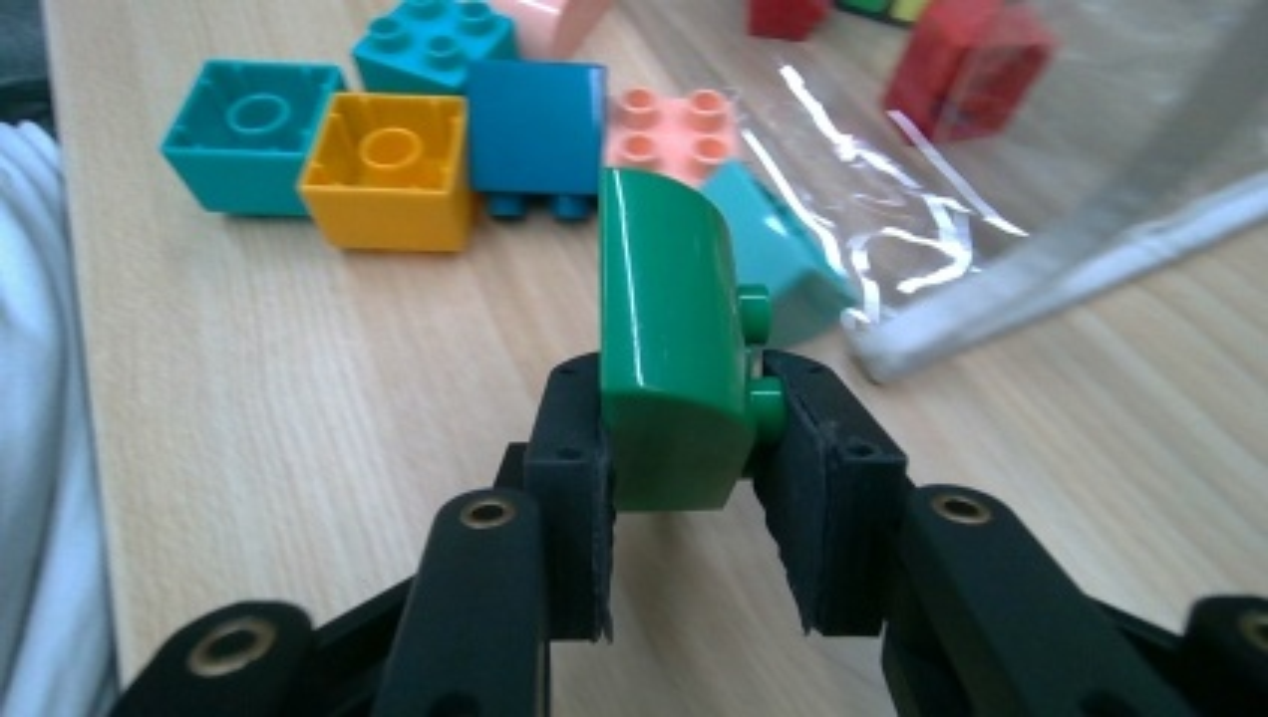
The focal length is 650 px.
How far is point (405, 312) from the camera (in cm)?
14.8
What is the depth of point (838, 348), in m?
0.149
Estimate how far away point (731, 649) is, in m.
0.116
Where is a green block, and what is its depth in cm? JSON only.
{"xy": [677, 345], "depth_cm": 7.3}
